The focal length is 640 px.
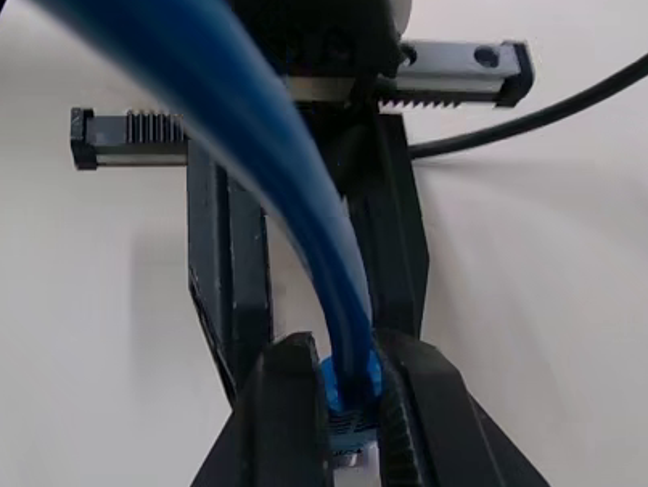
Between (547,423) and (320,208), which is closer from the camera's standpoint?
(320,208)

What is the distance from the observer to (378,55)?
12.6 cm

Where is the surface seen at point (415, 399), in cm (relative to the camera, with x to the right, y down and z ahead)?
(1.0, 1.8, 7.2)

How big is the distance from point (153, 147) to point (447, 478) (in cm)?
10.9

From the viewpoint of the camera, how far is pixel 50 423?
5.96 inches

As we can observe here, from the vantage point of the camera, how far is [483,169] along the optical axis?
219 mm

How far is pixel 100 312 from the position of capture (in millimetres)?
174

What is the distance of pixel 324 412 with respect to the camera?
72 millimetres

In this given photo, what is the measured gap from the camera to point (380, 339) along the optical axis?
8.7 cm

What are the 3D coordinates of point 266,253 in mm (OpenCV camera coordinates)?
(-11, 2, 115)

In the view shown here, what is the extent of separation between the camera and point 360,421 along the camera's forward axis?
0.091 meters

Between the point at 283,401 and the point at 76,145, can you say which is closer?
the point at 283,401

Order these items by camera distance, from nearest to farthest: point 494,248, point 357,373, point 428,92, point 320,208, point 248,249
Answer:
1. point 320,208
2. point 357,373
3. point 248,249
4. point 428,92
5. point 494,248

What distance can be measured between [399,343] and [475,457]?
2.2 centimetres

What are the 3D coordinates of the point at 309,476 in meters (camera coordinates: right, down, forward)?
(-0.001, 0.023, 0.062)

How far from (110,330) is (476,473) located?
129 millimetres

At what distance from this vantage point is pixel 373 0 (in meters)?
0.128

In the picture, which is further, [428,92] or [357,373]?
[428,92]

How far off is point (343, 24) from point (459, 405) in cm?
8.1

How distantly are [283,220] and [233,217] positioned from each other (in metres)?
0.054

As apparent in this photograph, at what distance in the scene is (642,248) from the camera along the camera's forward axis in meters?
0.207

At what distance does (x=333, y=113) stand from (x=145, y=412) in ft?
0.283

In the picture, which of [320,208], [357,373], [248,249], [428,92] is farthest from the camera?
[428,92]
